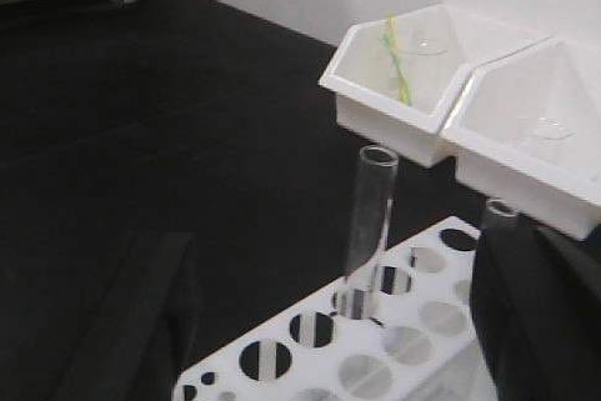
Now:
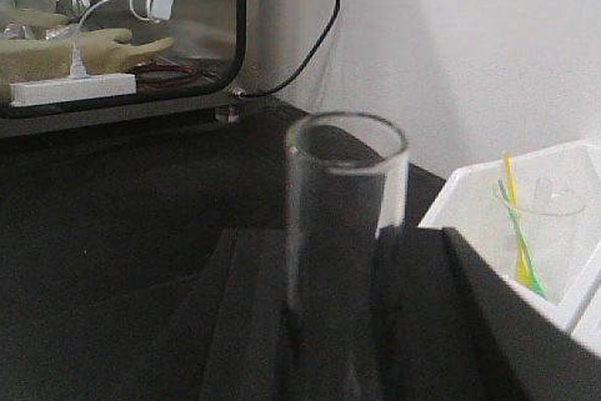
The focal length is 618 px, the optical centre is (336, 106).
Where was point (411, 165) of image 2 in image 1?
[304, 36]
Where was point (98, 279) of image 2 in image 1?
[48, 134]
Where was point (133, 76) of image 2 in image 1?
out of view
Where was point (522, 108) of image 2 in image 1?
out of view
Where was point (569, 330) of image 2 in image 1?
[439, 129]
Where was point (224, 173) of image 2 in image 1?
[135, 46]
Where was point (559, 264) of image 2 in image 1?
[428, 96]
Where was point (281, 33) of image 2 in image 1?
out of view
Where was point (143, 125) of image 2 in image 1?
[41, 6]
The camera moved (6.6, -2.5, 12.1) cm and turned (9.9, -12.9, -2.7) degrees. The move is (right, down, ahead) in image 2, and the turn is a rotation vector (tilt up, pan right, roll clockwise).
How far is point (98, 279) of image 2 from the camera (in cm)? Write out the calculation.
Same point in image 1: (48, 134)
Lens distortion: small
With the camera's turn undone = (48, 134) rotated by (-9.9, 12.9, 2.7) degrees = (197, 227)
Parallax in x = 197 - 98 = 99 px
Pixels from centre = 197 - 336 = -139 px
Depth = (focal length * move right - pixels from centre * move ahead) / parallax = (618 * 6.6 - (-139) * 12.1) / 99 = (4078.8 - (-1681.9)) / 99 = 5760.7 / 99 = 58.2 cm
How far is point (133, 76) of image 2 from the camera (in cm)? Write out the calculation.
Same point in image 1: out of view, so can't triangulate
Depth by eye: about 96.5 cm
